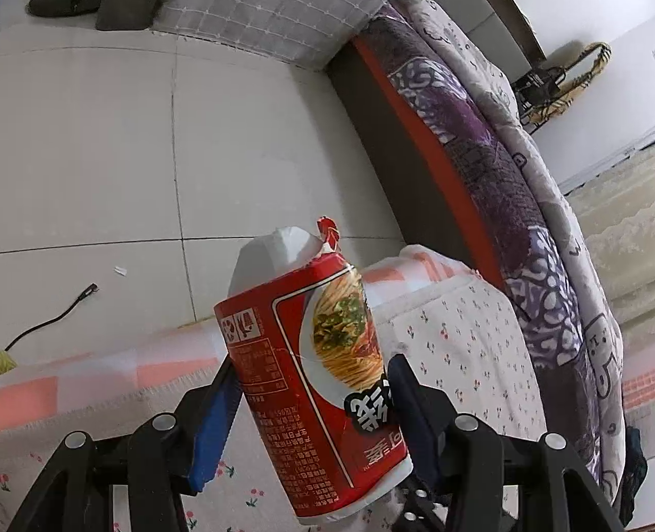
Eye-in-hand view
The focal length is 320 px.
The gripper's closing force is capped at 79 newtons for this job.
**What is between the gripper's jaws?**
A red container with a noodle picture

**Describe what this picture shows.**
A black two-jaw gripper is around a red container with a noodle picture, above a patterned cloth in a room with a pale tiled floor and purple patterned bedding.

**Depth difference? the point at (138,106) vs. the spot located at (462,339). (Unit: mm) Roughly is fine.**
177 mm

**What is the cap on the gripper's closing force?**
79 newtons

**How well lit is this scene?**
It is well lit, with fairly even, soft light.

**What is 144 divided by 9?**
16

